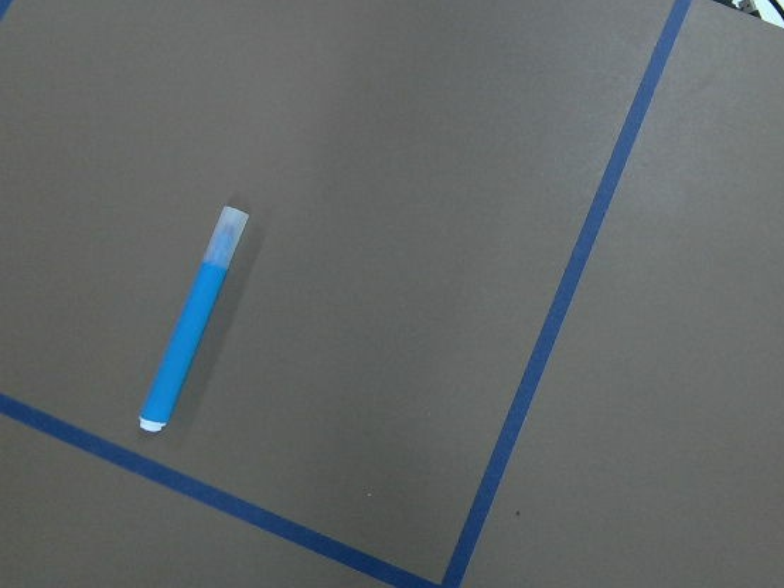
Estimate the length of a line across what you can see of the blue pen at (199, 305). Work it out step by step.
True span ≈ 13.3 cm
Endpoints: (148, 431), (238, 210)
Span in the image = √((238 − 148)² + (431 − 210)²) = 239 px
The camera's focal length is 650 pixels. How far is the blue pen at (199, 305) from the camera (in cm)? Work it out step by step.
Depth = focal length × true span ÷ span in the image = 650 × 13.3 ÷ 239 = 36.2 cm
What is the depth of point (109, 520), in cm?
36.3
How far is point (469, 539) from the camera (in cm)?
36.8
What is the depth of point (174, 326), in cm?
38.2
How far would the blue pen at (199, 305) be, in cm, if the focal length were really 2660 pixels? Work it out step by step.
Depth = focal length × true span ÷ span in the image = 2660 × 13.3 ÷ 239 = 148.0 cm
